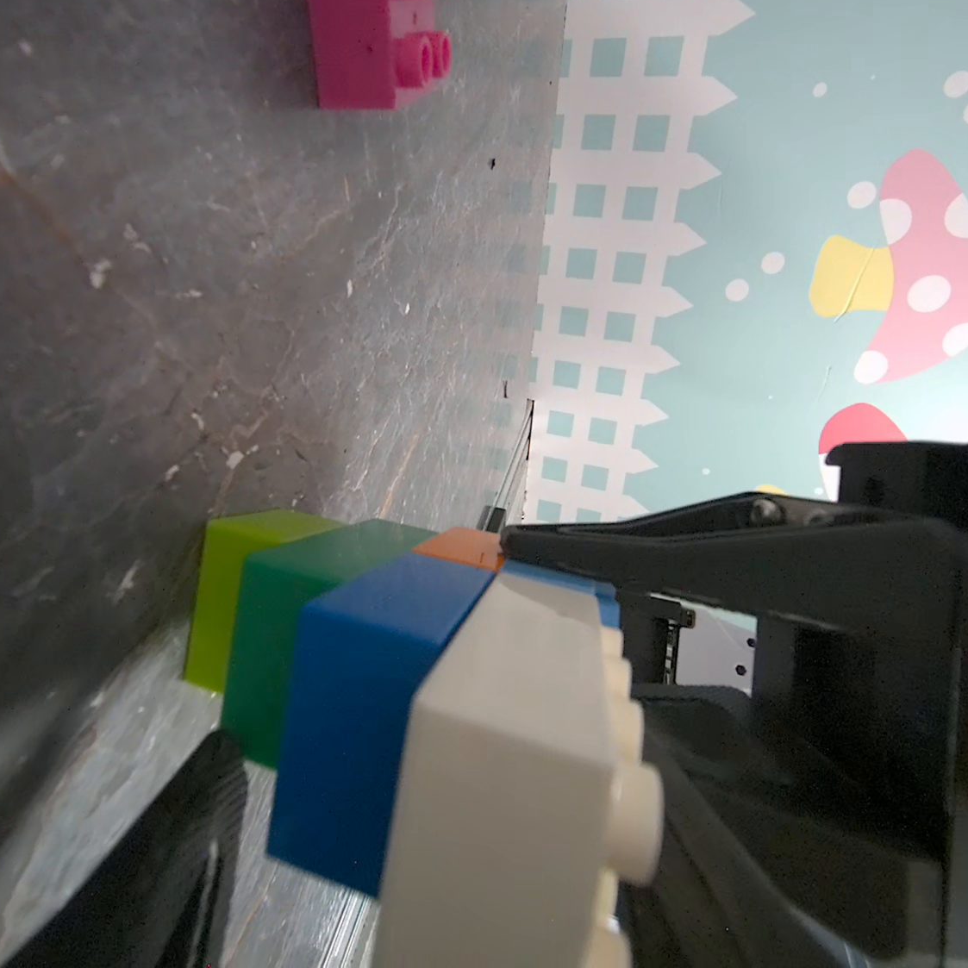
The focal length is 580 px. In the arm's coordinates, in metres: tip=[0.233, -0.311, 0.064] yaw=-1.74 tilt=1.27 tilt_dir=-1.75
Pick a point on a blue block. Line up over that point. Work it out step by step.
Blue block: pixel (358, 677)
Spot straight below the gripper: (257, 716)
Offset right in the image ≈ -0.002 m
Offset up in the image ≈ 0.018 m
Image right, in the arm's axes = (cos(yaw), sin(yaw)) = (cos(-1.74), sin(-1.74)) = (-0.168, -0.986)
Image up, in the arm's axes = (-sin(yaw), cos(yaw)) = (0.986, -0.168)
Move = offset right · image right + offset up · image up = -0.002 · (-0.168, -0.986) + 0.018 · (0.986, -0.168) = (0.018, -0.001) m
New position = tip + move = (0.233, -0.311) + (0.018, -0.001) = (0.251, -0.312) m
Distance to move = √(0.018² + (-0.001)²) = 0.018 m
Lined up already (within 0.02 m)? 0.018 < 0.02, so yes
